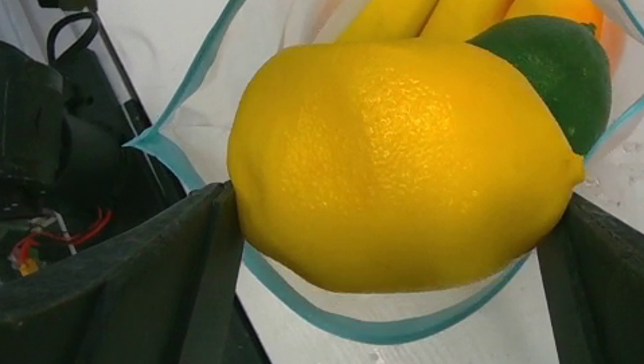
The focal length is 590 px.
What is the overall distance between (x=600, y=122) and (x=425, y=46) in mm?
104

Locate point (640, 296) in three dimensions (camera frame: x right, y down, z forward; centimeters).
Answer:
(4.7, 1.7, 8.3)

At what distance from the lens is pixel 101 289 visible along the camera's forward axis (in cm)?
8.6

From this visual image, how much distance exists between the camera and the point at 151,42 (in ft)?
1.50

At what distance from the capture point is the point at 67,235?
16.71 inches

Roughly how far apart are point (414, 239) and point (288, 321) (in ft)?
0.93

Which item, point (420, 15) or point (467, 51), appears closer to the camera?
point (467, 51)

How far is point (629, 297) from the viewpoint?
0.09 m

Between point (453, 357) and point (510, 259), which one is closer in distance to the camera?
point (510, 259)

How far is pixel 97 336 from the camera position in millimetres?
83

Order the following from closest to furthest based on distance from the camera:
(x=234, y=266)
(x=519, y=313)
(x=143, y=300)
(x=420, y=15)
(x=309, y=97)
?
(x=143, y=300), (x=309, y=97), (x=234, y=266), (x=420, y=15), (x=519, y=313)

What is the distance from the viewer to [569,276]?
0.12 m

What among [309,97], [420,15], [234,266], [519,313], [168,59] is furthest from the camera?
[168,59]

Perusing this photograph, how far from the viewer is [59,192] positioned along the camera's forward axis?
1.243 ft

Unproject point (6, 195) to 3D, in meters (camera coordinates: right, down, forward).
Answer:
(-0.162, 0.006, 0.327)

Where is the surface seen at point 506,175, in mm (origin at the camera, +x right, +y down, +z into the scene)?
(36, -1, 111)

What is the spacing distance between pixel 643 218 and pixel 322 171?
280mm

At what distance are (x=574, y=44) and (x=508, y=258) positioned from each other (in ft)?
0.35

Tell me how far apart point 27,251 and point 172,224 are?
0.36 meters

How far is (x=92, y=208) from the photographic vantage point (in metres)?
0.41

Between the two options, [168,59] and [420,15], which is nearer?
[420,15]

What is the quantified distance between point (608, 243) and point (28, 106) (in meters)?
0.31

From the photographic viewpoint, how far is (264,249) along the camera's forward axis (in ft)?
0.43
